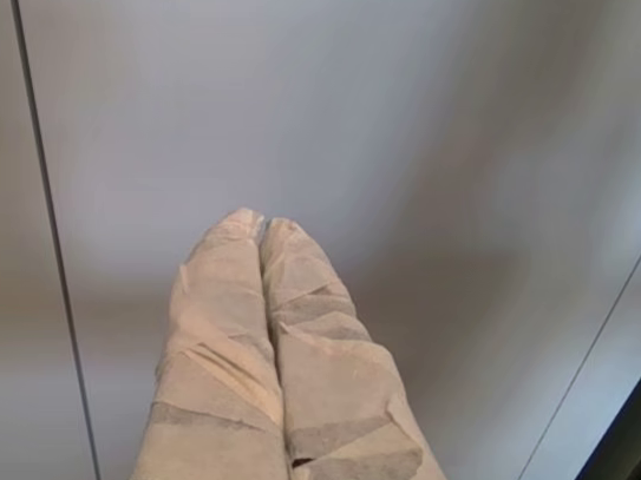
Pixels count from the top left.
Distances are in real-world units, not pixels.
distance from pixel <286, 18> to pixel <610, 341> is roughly 0.448 m
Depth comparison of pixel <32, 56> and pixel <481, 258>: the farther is pixel <481, 258>.
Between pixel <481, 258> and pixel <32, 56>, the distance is 0.370 m.
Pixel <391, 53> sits 0.489 m from the camera.
